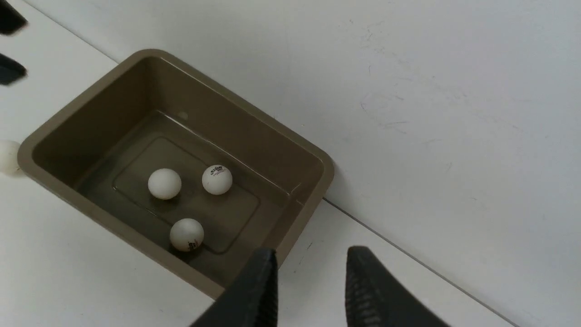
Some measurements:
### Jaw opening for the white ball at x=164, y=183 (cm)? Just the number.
3.9

